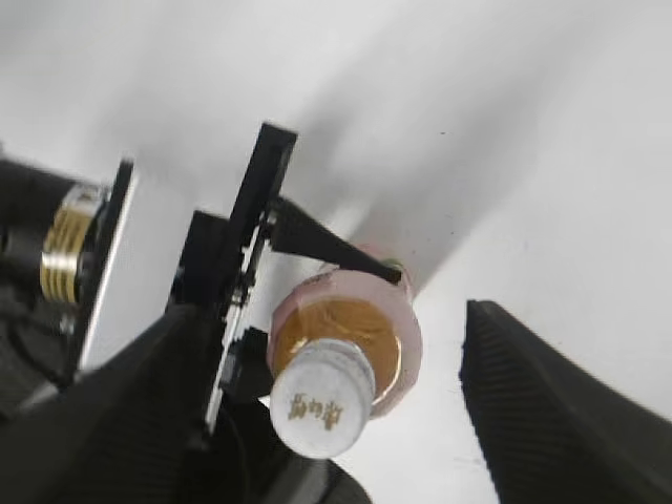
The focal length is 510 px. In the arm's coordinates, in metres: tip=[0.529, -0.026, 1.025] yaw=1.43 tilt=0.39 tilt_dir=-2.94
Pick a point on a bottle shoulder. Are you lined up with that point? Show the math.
Bottle shoulder: pixel (357, 330)
Going straight down, the gripper lands at: (359, 284)
Gap right in the image ≈ 0.000 m
Gap up in the image ≈ -0.014 m
Image right, in the arm's axes = (cos(yaw), sin(yaw)) = (cos(1.43), sin(1.43)) = (0.140, 0.990)
Image up, in the arm's axes = (-sin(yaw), cos(yaw)) = (-0.990, 0.140)
Move = gap right × image right + gap up × image up = 0.000 × (0.140, 0.990) + (-0.014) × (-0.990, 0.140) = (0.014, -0.002) m
Target = tip + move = (0.529, -0.026) + (0.014, -0.002) = (0.543, -0.028) m
Length of the move = √(0.014² + (-0.002)²) = 0.014 m
Lined up (within 0.02 m)? 0.014 < 0.02, so yes
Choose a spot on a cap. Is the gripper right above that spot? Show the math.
Cap: pixel (320, 406)
Going straight down, the gripper lands at: (359, 284)
Gap right in the image ≈ -0.007 m
Gap up in the image ≈ -0.026 m
Image right, in the arm's axes = (cos(yaw), sin(yaw)) = (cos(1.43), sin(1.43)) = (0.140, 0.990)
Image up, in the arm's axes = (-sin(yaw), cos(yaw)) = (-0.990, 0.140)
Move = gap right × image right + gap up × image up = -0.007 × (0.140, 0.990) + (-0.026) × (-0.990, 0.140) = (0.025, -0.011) m
Target = tip + move = (0.529, -0.026) + (0.025, -0.011) = (0.554, -0.037) m
Length of the move = √(0.025² + (-0.011)²) = 0.027 m
Lined up (within 0.02 m)? 0.027 ≥ 0.02, so no
